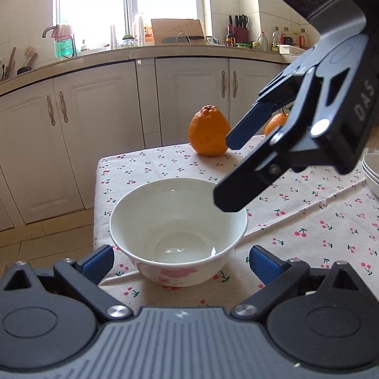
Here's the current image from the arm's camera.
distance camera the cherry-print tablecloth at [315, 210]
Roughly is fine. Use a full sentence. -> The cherry-print tablecloth at [315, 210] lies at roughly 255 mm from the camera.
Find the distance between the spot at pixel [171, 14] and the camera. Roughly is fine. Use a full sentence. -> The range from the camera to the spot at pixel [171, 14] is 1203 mm.
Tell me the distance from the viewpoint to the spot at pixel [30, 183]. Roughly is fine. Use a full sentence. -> The spot at pixel [30, 183] lies at roughly 870 mm from the camera.
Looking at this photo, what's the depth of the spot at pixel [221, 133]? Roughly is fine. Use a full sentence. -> Seen from the camera, the spot at pixel [221, 133] lies at a depth of 380 mm.
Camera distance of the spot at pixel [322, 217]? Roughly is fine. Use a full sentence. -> The spot at pixel [322, 217] has a depth from the camera of 243 mm.
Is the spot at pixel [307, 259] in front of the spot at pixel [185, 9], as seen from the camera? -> yes
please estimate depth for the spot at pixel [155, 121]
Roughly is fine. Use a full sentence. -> The range from the camera to the spot at pixel [155, 121] is 998 mm.
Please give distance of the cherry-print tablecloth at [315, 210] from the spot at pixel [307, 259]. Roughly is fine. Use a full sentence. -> The cherry-print tablecloth at [315, 210] and the spot at pixel [307, 259] are 95 mm apart.
